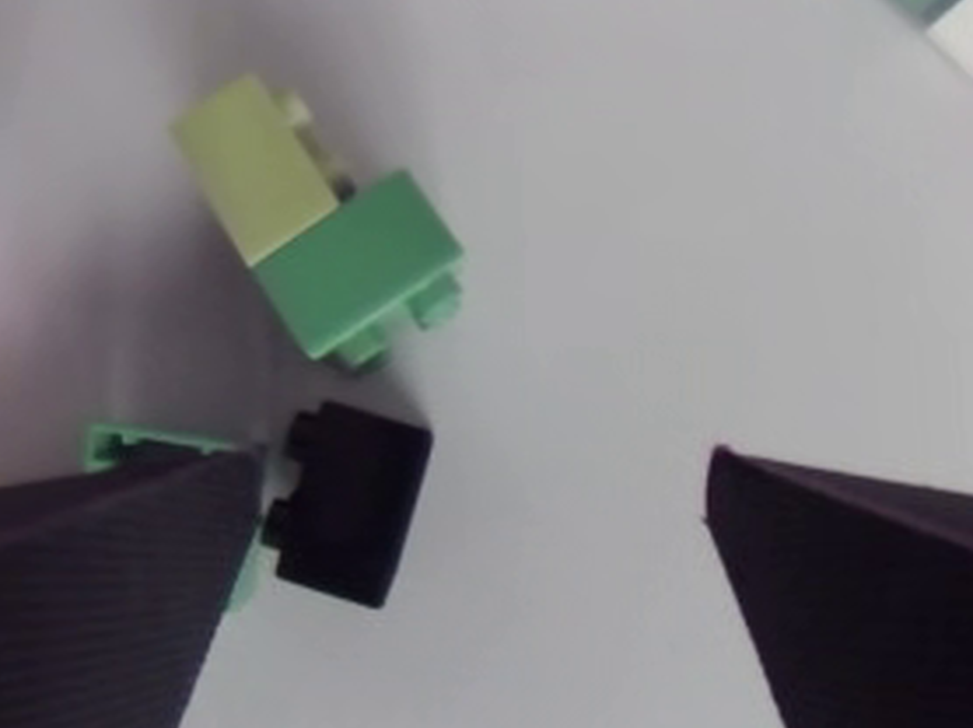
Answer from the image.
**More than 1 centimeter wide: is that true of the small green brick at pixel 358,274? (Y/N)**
Y

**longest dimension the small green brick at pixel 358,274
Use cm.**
Around 3.2 centimeters long.

